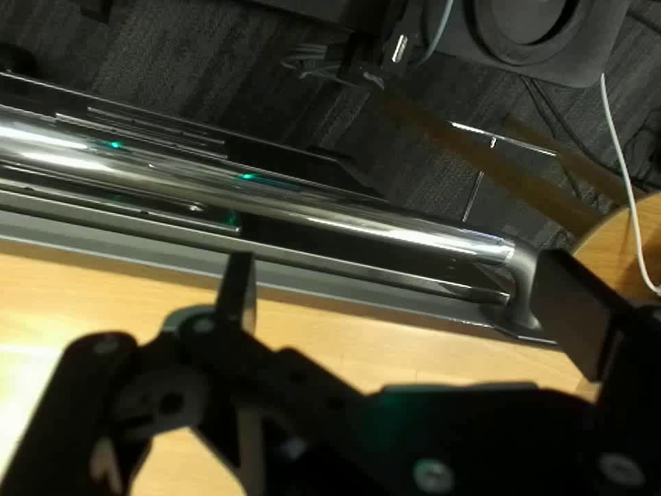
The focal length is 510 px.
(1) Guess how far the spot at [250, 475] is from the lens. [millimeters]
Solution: 98 millimeters.
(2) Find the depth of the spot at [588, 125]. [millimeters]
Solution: 1337 millimeters.
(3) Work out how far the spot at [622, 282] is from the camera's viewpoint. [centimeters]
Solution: 48.4 centimeters.
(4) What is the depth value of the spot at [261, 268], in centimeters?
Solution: 31.7 centimeters.
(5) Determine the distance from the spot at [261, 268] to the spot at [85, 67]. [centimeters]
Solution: 92.9 centimeters.
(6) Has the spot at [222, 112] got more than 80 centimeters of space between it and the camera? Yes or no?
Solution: Yes.
